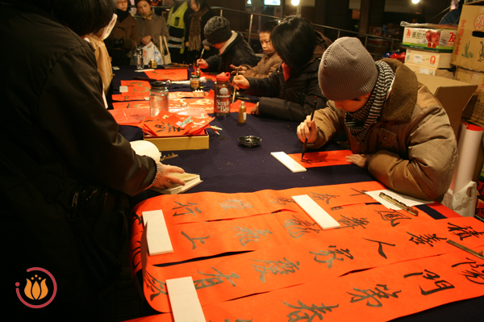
Q1. From the image, estimate how long the calligraphy brush near (311,118) really is. Answer in centimeters.
A1. Around 29 centimeters, longest side.

Q2. What size is the pile of red paper near (177,123) along its longest edge in centimeters?
A2. That's around 37 centimeters.

